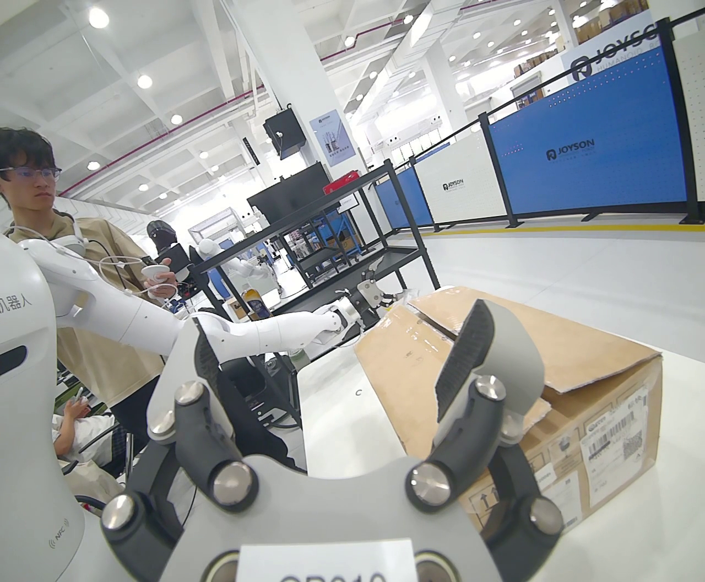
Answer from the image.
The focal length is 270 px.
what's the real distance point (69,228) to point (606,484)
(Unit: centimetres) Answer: 126.4 centimetres.
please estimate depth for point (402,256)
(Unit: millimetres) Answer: 1073 millimetres.
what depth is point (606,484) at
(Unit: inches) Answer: 9.2 inches.
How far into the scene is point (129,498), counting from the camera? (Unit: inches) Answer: 2.5 inches.
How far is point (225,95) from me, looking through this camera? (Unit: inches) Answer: 187.0 inches.
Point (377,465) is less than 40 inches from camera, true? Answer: Yes.
